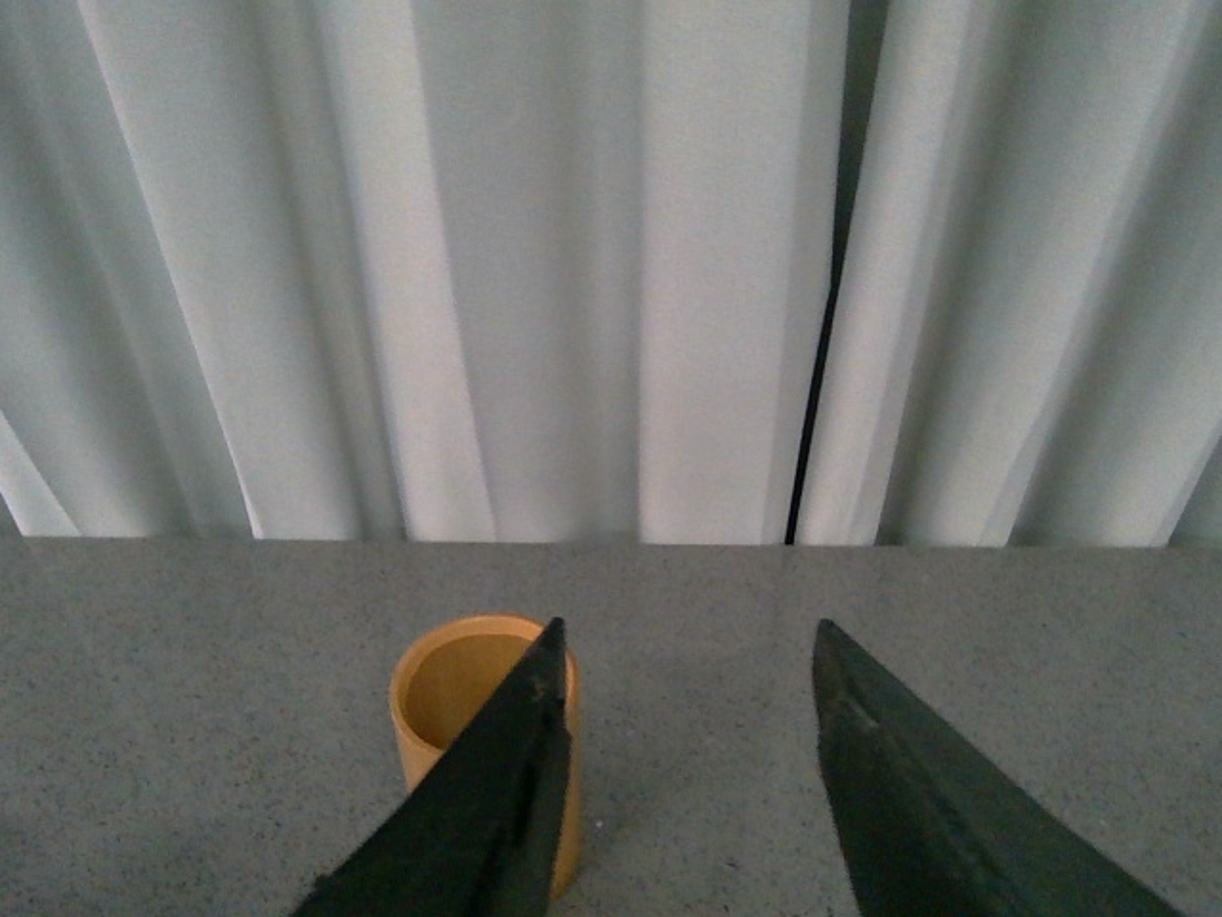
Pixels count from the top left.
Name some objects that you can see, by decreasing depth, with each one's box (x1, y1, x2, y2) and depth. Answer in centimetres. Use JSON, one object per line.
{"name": "white curtain", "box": [0, 0, 1222, 544], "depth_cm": 49.2}
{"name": "orange cup", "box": [390, 613, 580, 900], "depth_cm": 34.8}

